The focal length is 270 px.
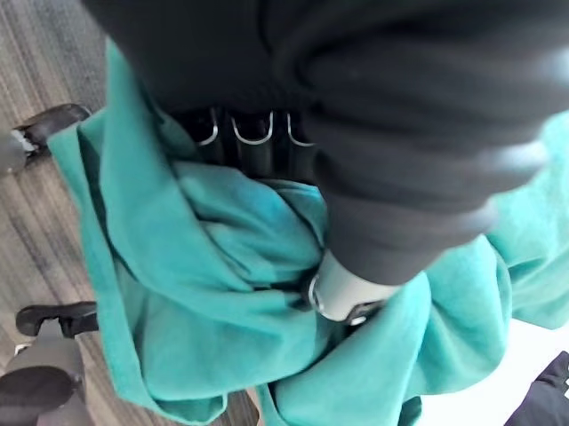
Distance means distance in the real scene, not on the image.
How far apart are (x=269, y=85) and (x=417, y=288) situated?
0.083 m

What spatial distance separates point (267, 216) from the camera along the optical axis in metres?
0.087

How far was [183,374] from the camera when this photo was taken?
88 mm

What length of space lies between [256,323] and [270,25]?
8.1 centimetres

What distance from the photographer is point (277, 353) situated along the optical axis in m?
0.089

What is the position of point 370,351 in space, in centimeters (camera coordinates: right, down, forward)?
(2.7, 4.5, 9.2)

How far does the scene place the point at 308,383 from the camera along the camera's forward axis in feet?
0.310

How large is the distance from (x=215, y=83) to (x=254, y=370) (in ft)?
0.286

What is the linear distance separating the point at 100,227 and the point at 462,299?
130 mm

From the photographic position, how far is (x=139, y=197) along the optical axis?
8.0cm

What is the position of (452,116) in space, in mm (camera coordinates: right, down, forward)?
(28, -18, 47)

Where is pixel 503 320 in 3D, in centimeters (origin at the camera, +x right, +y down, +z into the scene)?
(9.1, 4.2, 11.5)

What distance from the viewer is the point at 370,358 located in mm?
92

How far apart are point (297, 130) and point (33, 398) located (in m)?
0.400

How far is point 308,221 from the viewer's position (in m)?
0.089

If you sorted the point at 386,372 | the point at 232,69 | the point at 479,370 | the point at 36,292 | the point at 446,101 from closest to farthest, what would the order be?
the point at 446,101 < the point at 232,69 < the point at 386,372 < the point at 479,370 < the point at 36,292

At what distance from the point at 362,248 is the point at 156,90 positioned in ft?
0.222

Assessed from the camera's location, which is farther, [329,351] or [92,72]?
[92,72]

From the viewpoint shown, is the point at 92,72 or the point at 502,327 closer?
the point at 502,327

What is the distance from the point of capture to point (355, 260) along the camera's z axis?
0.070m

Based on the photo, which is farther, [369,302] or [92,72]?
[92,72]

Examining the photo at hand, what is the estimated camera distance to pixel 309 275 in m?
0.092

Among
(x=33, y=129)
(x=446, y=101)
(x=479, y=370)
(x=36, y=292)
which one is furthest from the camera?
(x=36, y=292)
